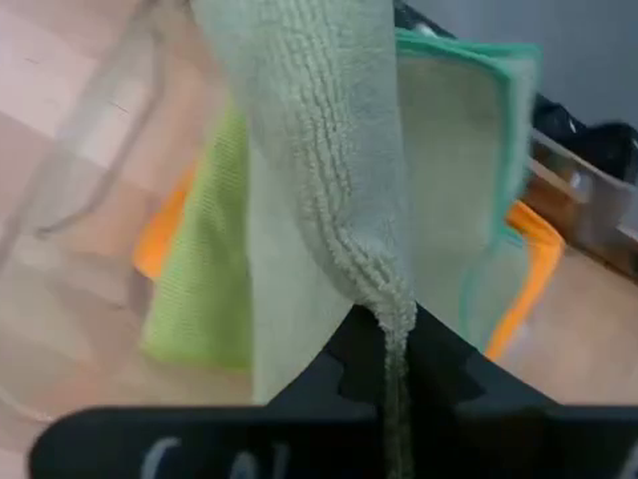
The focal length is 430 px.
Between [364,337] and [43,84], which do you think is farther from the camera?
[43,84]

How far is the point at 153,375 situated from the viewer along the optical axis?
9.12 inches

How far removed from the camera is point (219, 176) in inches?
7.43

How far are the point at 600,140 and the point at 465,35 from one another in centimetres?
10.9

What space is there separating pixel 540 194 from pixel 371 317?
205 millimetres

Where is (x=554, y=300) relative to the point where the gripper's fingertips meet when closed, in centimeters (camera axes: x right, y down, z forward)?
(13.3, 2.1, 15.9)

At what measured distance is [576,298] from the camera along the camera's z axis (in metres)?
0.269

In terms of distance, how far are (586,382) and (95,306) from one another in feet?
0.979

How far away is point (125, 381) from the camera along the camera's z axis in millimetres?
229

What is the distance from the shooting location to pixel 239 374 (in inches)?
9.38

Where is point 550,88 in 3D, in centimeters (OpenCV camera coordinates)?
(15.2, -9.9, 27.0)

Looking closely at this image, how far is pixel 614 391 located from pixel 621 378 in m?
0.010

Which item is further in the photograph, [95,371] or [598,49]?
[598,49]

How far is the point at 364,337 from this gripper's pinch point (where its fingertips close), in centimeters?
3.2

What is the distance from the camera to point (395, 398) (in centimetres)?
8.3

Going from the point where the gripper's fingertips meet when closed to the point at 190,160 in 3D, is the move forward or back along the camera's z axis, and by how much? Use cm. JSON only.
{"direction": "forward", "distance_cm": 12.9}

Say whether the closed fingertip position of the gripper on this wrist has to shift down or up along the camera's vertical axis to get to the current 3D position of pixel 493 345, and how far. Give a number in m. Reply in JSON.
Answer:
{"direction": "down", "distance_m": 0.036}

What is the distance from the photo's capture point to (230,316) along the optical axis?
0.198 metres

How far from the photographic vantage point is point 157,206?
0.234 metres

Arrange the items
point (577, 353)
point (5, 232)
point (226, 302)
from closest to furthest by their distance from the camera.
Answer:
point (226, 302) < point (5, 232) < point (577, 353)

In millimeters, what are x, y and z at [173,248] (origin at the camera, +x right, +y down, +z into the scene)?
(-65, 4, 198)

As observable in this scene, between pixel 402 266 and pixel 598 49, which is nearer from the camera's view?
pixel 402 266

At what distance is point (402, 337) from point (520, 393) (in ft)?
0.089

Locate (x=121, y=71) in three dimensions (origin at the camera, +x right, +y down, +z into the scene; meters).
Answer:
(-0.103, -0.088, 0.232)

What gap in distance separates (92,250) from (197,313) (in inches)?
2.97

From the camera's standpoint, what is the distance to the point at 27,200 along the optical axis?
224 millimetres

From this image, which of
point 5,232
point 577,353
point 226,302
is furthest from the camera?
point 577,353
